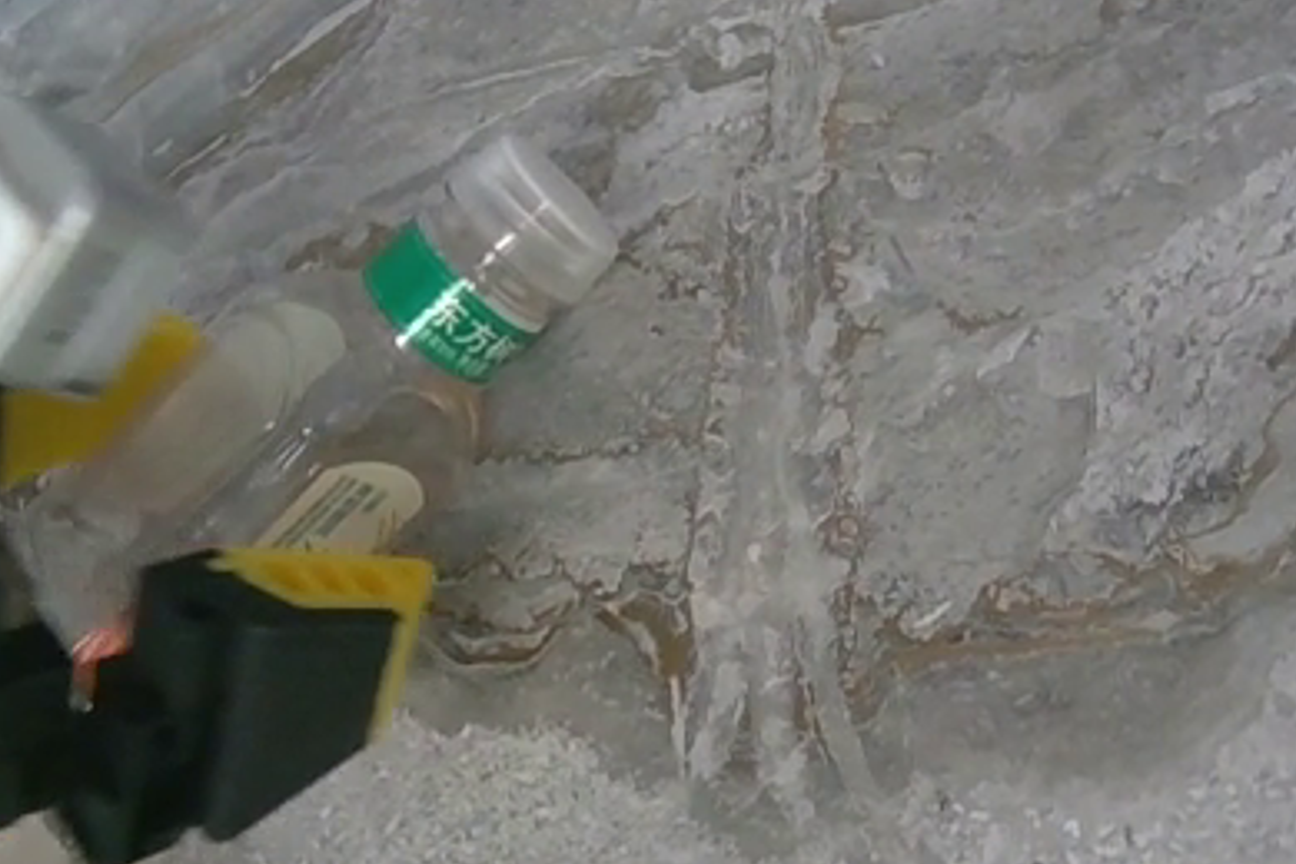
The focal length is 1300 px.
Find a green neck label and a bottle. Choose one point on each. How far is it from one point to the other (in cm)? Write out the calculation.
Green neck label: pixel (436, 310), depth ~ 29.5 cm
Bottle: pixel (320, 423), depth ~ 36.3 cm
Difference in the image plane ~ 5.9 cm
Depth difference = 36.3 - 29.5 = 6.8 cm
Total distance = sqrt(difference in the image plane**2 + depth difference**2) = sqrt(5.9**2 + 6.8**2) = 9.0 cm
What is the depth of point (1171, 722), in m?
0.244
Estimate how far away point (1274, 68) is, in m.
0.271
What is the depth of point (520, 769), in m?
0.304
